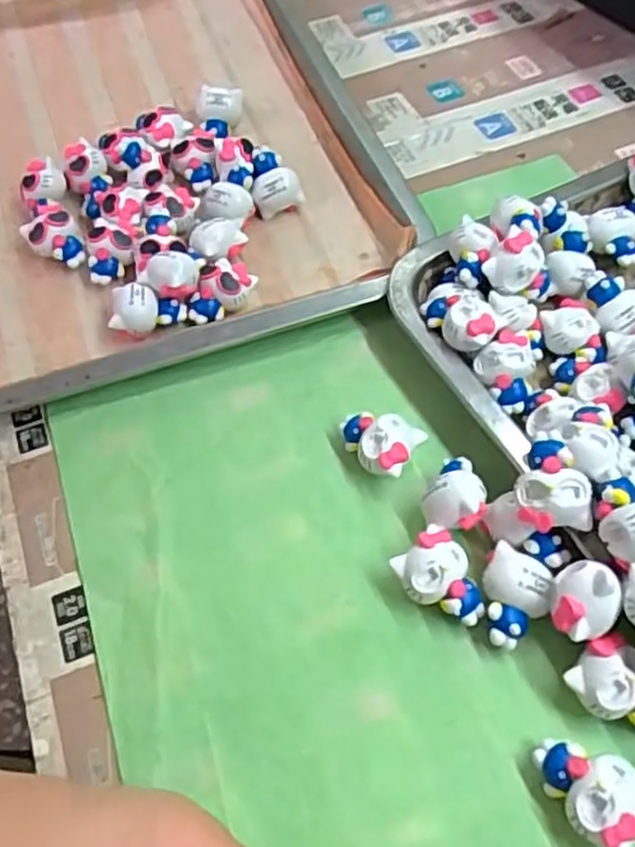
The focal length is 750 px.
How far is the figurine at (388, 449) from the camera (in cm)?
31.1
